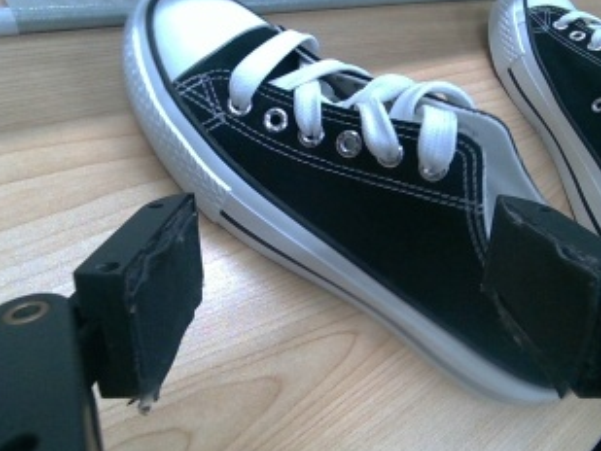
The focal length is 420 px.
Question: From the camera's point of view, which is nearer: pixel [102, 294] or pixel [389, 325]?
Answer: pixel [102, 294]

Question: Pixel [49, 214] vs pixel [578, 150]: is the first one farther from the camera? True or false?
Answer: False.

Question: Pixel [177, 380] and pixel [559, 88]: which is further from the camera?
Answer: pixel [559, 88]

Question: does pixel [249, 321] exceed 100 millimetres in distance from the camera
True or false?
Answer: True.

